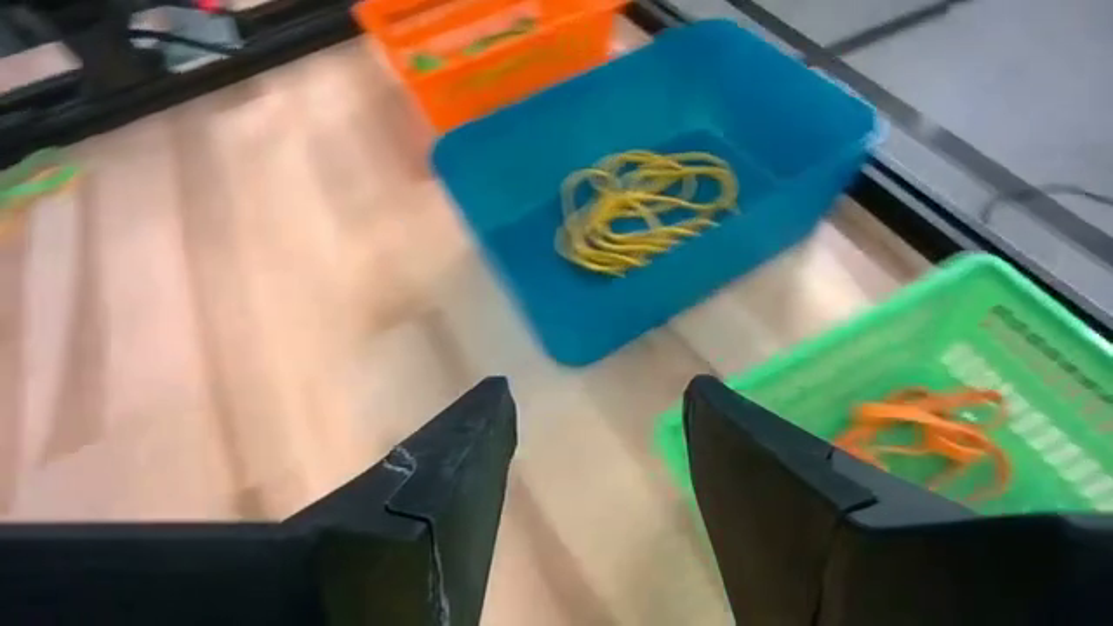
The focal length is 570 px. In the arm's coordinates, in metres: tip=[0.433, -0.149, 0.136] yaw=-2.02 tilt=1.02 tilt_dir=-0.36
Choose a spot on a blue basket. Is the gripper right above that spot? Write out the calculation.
Blue basket: pixel (705, 93)
Going straight down, the gripper lands at: (627, 573)
Offset right in the image ≈ 0.067 m
Offset up in the image ≈ 0.259 m
Image right, in the arm's axes = (cos(yaw), sin(yaw)) = (cos(-2.02), sin(-2.02)) = (-0.434, -0.901)
Image up, in the arm's axes = (-sin(yaw), cos(yaw)) = (0.901, -0.434)
Move = offset right * image right + offset up * image up = 0.067 * (-0.434, -0.901) + 0.259 * (0.901, -0.434) = (0.204, -0.173) m
Goal = tip + move = (0.433, -0.149) + (0.204, -0.173) = (0.637, -0.322) m
Distance to move = sqrt(0.204^2 + (-0.173)^2) = 0.267 m
Lined up (within 0.02 m)? 0.267 >= 0.02, so no
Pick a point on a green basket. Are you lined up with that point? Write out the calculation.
Green basket: pixel (971, 329)
Going straight down, the gripper lands at: (627, 573)
Offset right in the image ≈ 0.146 m
Offset up in the image ≈ 0.080 m
Image right, in the arm's axes = (cos(yaw), sin(yaw)) = (cos(-2.02), sin(-2.02)) = (-0.434, -0.901)
Image up, in the arm's axes = (-sin(yaw), cos(yaw)) = (0.901, -0.434)
Move = offset right * image right + offset up * image up = 0.146 * (-0.434, -0.901) + 0.080 * (0.901, -0.434) = (0.009, -0.166) m
Goal = tip + move = (0.433, -0.149) + (0.009, -0.166) = (0.442, -0.315) m
Distance to move = sqrt(0.009^2 + (-0.166)^2) = 0.166 m
Lined up (within 0.02 m)? 0.166 >= 0.02, so no
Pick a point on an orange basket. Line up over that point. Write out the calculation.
Orange basket: pixel (465, 66)
Going straight down, the gripper lands at: (627, 573)
Offset right in the image ≈ -0.074 m
Offset up in the image ≈ 0.265 m
Image right, in the arm's axes = (cos(yaw), sin(yaw)) = (cos(-2.02), sin(-2.02)) = (-0.434, -0.901)
Image up, in the arm's axes = (-sin(yaw), cos(yaw)) = (0.901, -0.434)
Move = offset right * image right + offset up * image up = -0.074 * (-0.434, -0.901) + 0.265 * (0.901, -0.434) = (0.271, -0.048) m
Goal = tip + move = (0.433, -0.149) + (0.271, -0.048) = (0.704, -0.197) m
Distance to move = sqrt(0.271^2 + (-0.048)^2) = 0.275 m
Lined up already (within 0.02 m)? 0.275 >= 0.02, so no
